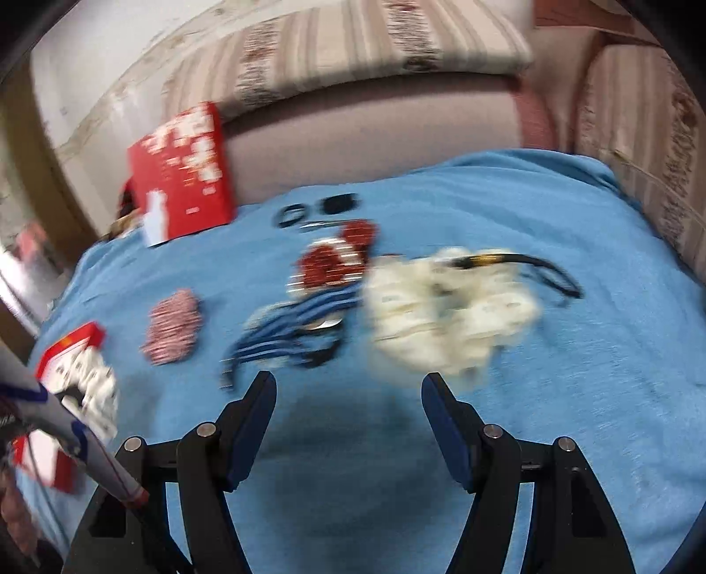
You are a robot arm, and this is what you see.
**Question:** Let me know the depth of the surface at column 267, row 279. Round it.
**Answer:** ~26 centimeters

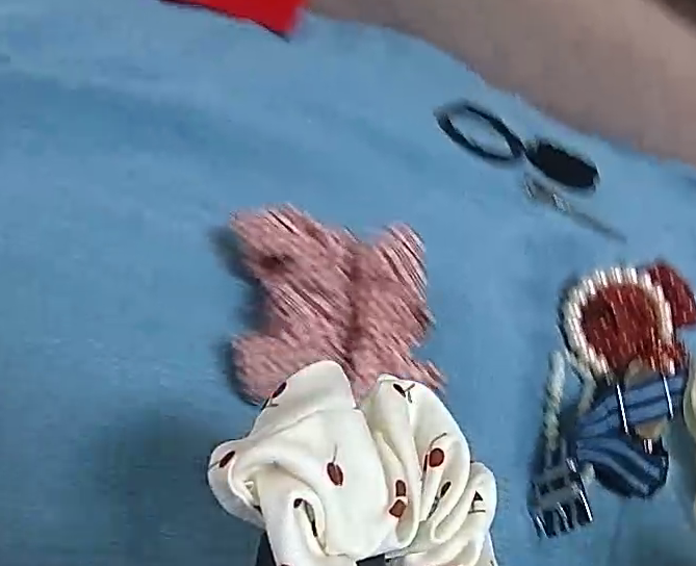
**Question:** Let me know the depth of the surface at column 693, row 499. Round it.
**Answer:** ~28 centimeters

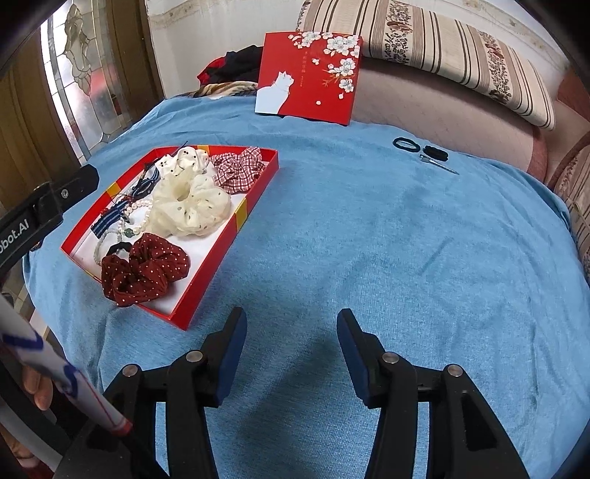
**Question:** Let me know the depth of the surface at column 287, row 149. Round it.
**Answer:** ~34 centimeters

